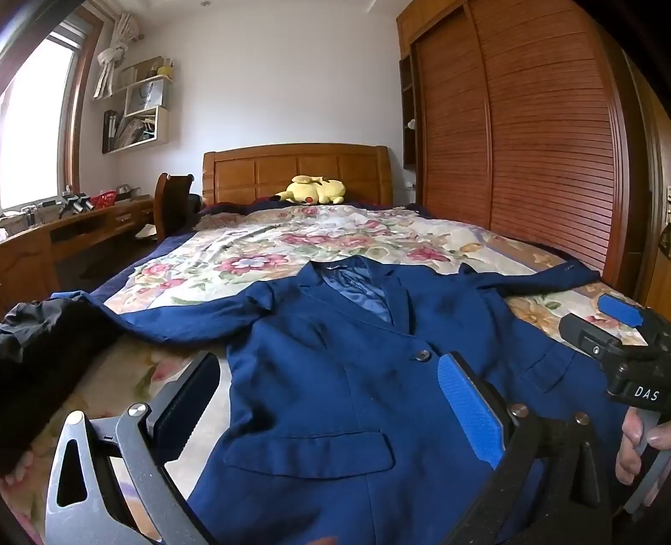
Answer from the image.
[INFO] the spot at pixel 484,190 observed depth: 43.0 inches.
[INFO] the yellow plush toy at 311,192 depth value: 64.4 inches.
[INFO] depth to the spot at pixel 475,148: 42.7 inches.
[INFO] estimated depth of the spot at pixel 265,354: 11.6 inches.
[INFO] dist the wooden wardrobe at 525,136 to the spot at pixel 268,136: 66.5 inches.
[INFO] sensor-to-wooden wardrobe at 525,136 distance: 29.7 inches.
